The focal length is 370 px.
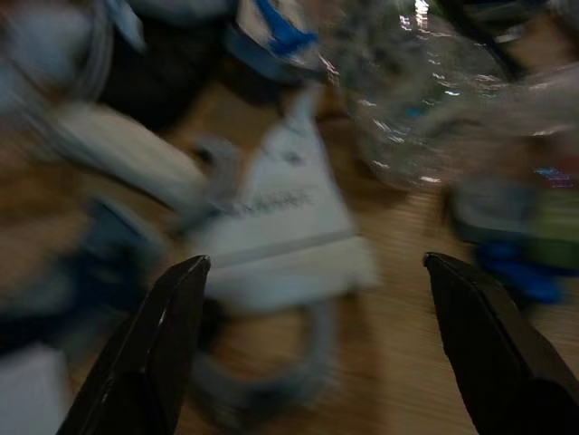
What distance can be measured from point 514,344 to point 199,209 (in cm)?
13.7

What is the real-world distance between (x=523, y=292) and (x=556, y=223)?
3.7cm

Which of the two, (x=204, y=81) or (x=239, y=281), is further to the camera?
(x=204, y=81)

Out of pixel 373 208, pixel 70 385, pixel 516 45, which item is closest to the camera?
pixel 70 385

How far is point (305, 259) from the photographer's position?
160 mm

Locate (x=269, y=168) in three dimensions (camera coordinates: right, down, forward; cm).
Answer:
(-0.8, -1.9, 16.7)

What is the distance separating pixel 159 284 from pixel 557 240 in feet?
0.558

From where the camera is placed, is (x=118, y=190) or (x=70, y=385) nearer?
(x=70, y=385)

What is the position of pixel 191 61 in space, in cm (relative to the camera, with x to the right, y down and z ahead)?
(-5.8, -9.0, 22.4)

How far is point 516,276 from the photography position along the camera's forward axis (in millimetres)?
163

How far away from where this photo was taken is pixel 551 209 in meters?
0.173

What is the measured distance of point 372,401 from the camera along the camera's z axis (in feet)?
0.456

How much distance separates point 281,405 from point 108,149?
0.490ft

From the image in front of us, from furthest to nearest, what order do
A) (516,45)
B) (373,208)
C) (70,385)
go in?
(516,45) > (373,208) > (70,385)

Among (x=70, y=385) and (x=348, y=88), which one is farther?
(x=348, y=88)

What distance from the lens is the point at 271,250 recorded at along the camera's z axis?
0.159 m

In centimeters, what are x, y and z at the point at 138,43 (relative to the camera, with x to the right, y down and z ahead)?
(-8.6, -9.6, 21.5)

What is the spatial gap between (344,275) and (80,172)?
15.7cm

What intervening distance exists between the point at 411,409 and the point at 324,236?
75 millimetres

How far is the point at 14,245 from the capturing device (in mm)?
182

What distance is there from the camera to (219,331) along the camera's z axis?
15.0 centimetres

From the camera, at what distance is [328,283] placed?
16.0 centimetres

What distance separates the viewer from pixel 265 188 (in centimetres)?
16.5
